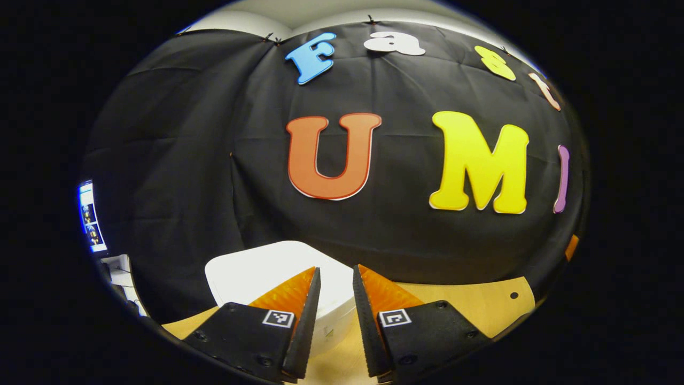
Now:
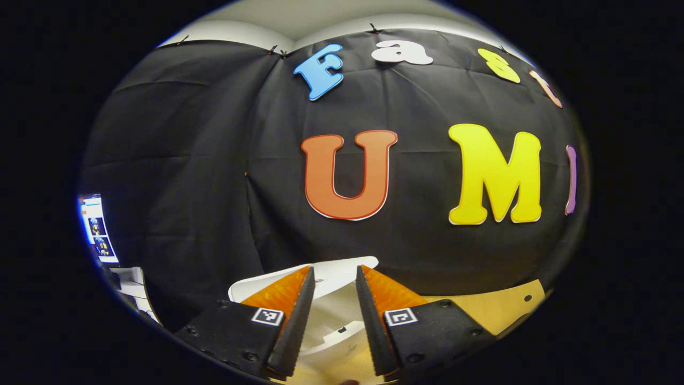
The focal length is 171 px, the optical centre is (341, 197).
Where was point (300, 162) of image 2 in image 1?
[284, 142]
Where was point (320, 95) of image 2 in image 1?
[308, 80]
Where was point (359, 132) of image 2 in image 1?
[344, 115]
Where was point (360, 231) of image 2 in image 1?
[341, 211]
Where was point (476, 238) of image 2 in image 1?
[457, 225]
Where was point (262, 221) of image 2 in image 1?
[244, 202]
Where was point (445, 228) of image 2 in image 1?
[425, 212]
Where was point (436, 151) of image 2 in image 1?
[419, 135]
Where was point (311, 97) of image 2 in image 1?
[299, 81]
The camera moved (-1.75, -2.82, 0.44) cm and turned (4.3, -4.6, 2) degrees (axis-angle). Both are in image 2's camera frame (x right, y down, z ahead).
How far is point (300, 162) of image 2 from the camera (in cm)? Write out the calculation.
In image 1: (284, 142)
Lens distortion: too large to triangulate
Estimated depth ≈ 58.1 cm
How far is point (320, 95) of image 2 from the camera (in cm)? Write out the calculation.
In image 1: (308, 80)
Lens distortion: too large to triangulate
Estimated depth ≈ 54.3 cm
